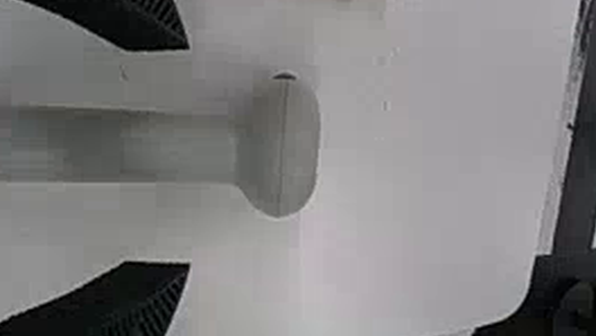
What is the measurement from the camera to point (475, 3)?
0.35 meters

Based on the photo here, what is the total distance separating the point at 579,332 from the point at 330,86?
2200mm

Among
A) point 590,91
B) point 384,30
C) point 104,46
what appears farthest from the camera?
point 590,91

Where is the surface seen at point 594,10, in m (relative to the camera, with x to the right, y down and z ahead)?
(1.122, -0.599, 1.716)

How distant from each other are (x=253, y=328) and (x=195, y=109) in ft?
0.45

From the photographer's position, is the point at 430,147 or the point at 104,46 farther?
the point at 430,147

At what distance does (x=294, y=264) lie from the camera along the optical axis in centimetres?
31.2

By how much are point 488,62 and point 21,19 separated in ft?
1.01

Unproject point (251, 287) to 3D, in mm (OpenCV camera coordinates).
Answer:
(-26, 71, 299)

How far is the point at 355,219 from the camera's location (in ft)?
1.08

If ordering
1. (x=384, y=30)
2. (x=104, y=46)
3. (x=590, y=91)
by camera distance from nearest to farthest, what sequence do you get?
(x=104, y=46)
(x=384, y=30)
(x=590, y=91)

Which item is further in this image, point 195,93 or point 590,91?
point 590,91

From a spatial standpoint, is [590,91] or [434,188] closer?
[434,188]

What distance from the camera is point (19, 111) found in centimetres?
21.1

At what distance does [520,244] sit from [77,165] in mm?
379

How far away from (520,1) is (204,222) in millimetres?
302

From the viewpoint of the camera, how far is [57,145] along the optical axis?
0.21 m

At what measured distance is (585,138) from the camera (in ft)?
6.01

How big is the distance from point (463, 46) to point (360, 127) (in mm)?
111

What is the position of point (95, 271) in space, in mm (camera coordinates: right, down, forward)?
(-98, 51, 253)

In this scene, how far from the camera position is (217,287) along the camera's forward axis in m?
0.29

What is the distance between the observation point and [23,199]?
23.2 centimetres

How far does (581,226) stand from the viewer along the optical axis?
1936 millimetres
